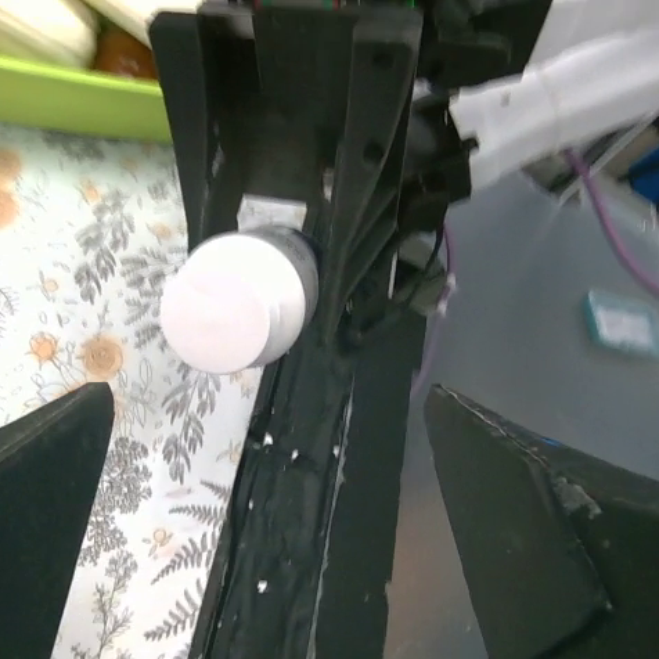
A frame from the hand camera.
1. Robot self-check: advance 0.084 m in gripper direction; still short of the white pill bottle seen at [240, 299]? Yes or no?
No.
